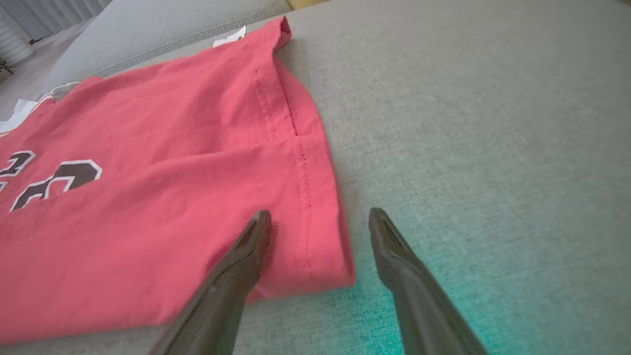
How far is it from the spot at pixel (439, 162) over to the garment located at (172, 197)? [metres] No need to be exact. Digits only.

0.14

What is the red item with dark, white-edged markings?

It looks like a piece of clothing, possibly a shirt.

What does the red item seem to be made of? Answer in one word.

Fabric

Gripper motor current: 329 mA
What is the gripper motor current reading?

The gripper motor current is 329 mA.

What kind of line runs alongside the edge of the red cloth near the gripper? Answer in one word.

Stitching

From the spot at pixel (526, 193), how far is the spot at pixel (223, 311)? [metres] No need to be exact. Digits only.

0.13

